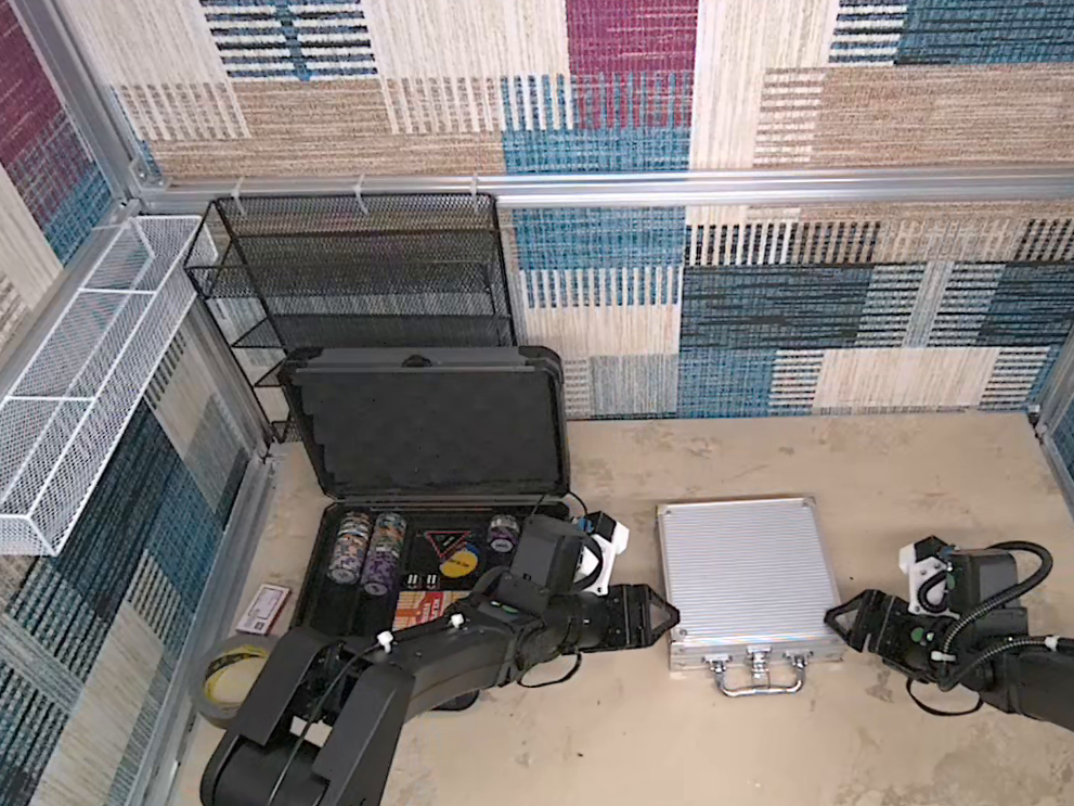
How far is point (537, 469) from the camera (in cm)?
105.4
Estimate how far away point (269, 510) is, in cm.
115.4
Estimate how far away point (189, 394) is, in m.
1.090
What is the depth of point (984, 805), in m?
0.874
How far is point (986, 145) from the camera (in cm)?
94.6
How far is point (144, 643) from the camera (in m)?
0.969
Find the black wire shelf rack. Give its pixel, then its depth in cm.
(275, 282), 107.6 cm
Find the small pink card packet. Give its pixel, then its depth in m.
(266, 604), 1.032 m
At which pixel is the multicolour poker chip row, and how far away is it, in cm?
(366, 545), 105.3 cm
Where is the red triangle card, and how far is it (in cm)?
(444, 541), 107.5 cm
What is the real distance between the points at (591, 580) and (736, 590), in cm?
23.3
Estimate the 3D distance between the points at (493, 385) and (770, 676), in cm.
46.3
